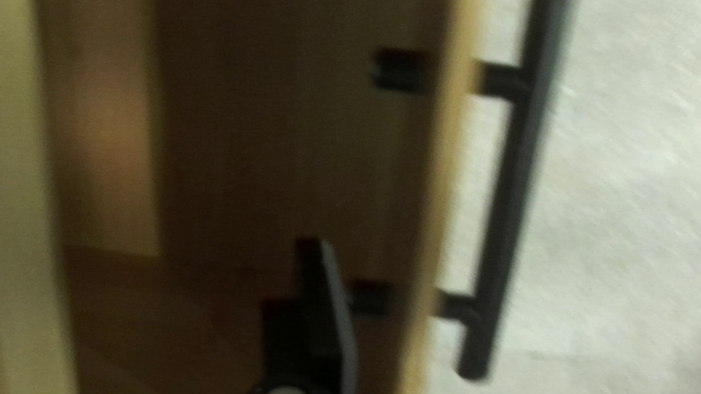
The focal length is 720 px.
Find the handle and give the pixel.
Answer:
(516, 187)

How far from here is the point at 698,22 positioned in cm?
28.8

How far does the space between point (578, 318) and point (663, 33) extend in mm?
126

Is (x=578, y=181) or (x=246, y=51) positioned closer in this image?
(x=246, y=51)

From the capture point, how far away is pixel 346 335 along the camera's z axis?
0.115 metres

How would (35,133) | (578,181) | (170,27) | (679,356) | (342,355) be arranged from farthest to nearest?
1. (679,356)
2. (578,181)
3. (170,27)
4. (35,133)
5. (342,355)

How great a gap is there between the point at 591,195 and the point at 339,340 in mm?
227

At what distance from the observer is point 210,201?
314 mm

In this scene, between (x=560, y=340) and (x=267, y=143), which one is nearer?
(x=267, y=143)

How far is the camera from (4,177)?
5.78 inches

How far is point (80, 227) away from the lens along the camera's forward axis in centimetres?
32.1

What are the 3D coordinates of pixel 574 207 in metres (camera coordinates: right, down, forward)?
(0.093, 0.005, 0.317)

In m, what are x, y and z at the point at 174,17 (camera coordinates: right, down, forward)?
(-0.070, -0.071, 0.284)

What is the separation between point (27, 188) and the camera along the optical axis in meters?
0.148

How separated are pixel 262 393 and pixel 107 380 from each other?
0.491 ft

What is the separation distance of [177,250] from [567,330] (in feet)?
0.597

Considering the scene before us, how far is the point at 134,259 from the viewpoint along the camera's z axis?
319mm

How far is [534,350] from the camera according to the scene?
1.128 feet

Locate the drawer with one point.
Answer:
[442,141]
